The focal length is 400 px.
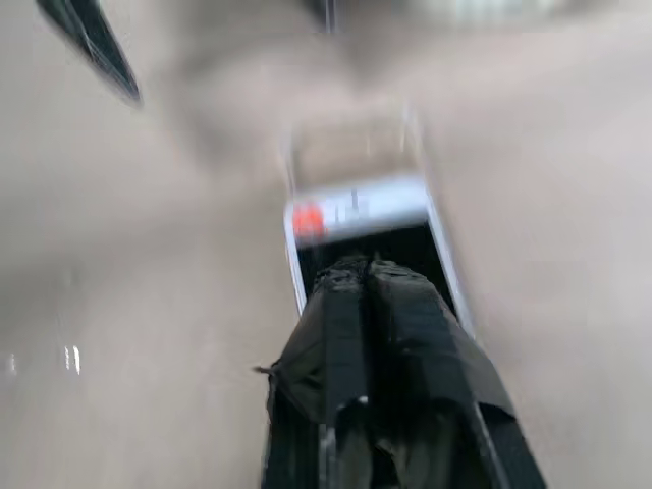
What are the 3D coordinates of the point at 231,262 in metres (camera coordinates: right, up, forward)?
(-0.036, -0.007, 0.160)

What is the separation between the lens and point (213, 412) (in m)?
0.14

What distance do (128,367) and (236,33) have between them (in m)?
0.16

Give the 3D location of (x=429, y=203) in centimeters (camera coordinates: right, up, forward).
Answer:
(4.3, 1.6, 16.0)

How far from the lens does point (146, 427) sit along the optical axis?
14.4 cm

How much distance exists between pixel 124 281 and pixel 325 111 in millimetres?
111

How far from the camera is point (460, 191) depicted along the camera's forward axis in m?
0.17

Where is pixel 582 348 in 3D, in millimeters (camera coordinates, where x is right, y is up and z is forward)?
(95, -38, 145)

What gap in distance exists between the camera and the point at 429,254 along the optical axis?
155 millimetres

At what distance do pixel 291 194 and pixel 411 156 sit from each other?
0.05 m

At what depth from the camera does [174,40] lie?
0.19 metres

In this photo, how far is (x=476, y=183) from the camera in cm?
16.6

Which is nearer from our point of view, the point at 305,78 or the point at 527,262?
the point at 527,262

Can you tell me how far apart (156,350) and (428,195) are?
0.400ft

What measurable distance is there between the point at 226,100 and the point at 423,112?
88 millimetres

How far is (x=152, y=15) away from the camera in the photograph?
0.635ft

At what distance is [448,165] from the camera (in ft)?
0.55

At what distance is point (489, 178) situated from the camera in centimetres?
16.6

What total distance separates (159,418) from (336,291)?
109 mm

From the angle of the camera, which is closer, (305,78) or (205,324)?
(205,324)
